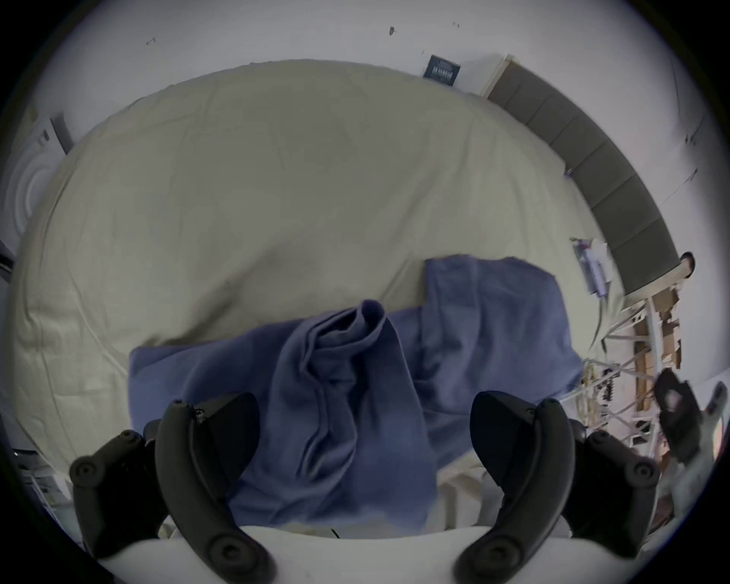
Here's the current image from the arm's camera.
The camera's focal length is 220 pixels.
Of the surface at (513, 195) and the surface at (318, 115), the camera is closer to the surface at (318, 115).
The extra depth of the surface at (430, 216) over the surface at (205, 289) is 9.7 cm.
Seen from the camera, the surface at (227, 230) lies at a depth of 18.0 cm.
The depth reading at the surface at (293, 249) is 19.1 cm.
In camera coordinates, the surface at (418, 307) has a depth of 20.5 cm.
